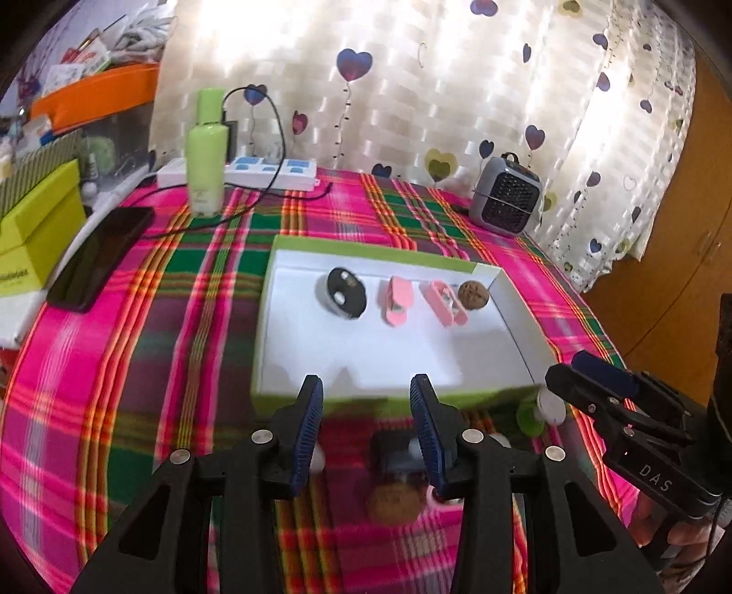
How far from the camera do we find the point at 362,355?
207 mm

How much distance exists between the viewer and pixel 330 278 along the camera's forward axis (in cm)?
21.9

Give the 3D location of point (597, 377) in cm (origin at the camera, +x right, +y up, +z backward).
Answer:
(16.5, -4.7, -14.6)

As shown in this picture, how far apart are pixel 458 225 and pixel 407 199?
9.6cm

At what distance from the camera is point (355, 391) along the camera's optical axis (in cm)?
18.6

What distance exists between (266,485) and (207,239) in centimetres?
26.8

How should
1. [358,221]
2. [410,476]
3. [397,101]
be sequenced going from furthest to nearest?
1. [397,101]
2. [358,221]
3. [410,476]

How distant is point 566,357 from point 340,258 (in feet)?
0.917

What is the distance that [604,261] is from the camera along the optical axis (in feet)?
2.330

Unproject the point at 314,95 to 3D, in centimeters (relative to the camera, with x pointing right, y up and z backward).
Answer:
(-9.2, 38.7, -39.1)

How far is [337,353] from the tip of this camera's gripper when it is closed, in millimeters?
75

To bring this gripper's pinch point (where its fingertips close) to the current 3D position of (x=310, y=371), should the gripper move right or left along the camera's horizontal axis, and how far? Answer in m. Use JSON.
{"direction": "left", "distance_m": 0.037}

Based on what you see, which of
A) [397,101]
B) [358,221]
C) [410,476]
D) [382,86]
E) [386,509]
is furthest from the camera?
[397,101]

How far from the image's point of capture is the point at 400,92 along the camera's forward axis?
402 mm

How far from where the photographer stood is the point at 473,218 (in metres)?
0.445

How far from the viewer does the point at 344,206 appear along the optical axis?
1.222 ft

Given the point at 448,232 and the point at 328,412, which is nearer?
the point at 328,412

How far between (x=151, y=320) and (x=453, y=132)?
1.975ft

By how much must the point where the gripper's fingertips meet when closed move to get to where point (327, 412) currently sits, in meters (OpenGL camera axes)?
(-0.022, -0.024, -0.023)

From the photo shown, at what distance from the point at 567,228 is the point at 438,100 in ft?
2.088

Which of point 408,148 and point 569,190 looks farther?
point 569,190

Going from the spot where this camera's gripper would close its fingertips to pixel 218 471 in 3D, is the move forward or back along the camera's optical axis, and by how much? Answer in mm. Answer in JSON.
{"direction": "back", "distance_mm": 67}

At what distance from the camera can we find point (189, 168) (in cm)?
23.4

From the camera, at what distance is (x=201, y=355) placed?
172 millimetres

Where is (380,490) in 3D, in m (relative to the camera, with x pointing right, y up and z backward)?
(0.008, -0.095, -0.127)

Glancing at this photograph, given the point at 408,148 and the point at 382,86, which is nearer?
the point at 382,86

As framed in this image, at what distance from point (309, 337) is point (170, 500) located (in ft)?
0.536
